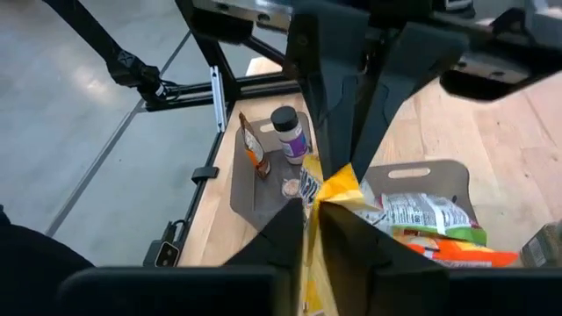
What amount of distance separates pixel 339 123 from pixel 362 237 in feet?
0.210

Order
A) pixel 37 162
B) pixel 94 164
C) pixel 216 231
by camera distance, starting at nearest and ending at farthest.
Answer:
pixel 216 231 < pixel 94 164 < pixel 37 162

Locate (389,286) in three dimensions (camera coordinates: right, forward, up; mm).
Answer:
(19, 50, -23)

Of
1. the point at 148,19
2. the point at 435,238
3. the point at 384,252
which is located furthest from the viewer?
the point at 148,19

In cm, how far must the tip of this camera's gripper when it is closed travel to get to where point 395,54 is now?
7.6

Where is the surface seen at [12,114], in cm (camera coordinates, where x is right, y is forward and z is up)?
(-300.5, 313.7, 50.8)

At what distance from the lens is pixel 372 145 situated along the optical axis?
125 mm

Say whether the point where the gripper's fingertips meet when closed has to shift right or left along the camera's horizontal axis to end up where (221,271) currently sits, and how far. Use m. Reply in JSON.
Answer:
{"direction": "left", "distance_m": 0.018}

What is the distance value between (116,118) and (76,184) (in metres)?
0.708

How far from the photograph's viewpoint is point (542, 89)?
1.664 feet

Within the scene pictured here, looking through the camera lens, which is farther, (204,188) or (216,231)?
(204,188)

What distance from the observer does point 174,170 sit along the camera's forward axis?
1.916 metres

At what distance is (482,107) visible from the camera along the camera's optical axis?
1.705 ft

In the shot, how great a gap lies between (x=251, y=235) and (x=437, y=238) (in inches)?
11.47

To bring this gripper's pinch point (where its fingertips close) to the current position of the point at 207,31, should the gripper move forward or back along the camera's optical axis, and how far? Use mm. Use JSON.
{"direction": "forward", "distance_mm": 49}

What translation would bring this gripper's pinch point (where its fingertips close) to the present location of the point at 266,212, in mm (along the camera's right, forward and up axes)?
(-35, 328, -62)

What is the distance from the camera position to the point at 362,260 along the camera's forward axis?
0.203 ft

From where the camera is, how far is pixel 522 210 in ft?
1.295

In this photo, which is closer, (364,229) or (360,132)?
(364,229)

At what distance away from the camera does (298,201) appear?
102mm

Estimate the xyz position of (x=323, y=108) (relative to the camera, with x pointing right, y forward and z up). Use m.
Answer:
(0.019, 0.129, 0.023)

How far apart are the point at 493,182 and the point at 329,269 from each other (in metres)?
0.460

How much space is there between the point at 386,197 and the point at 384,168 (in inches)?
1.62

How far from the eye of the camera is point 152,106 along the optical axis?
80.6 cm

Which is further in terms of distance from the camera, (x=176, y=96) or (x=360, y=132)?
(x=176, y=96)

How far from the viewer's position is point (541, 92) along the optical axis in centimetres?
50.4

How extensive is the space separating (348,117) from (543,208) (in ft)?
1.421
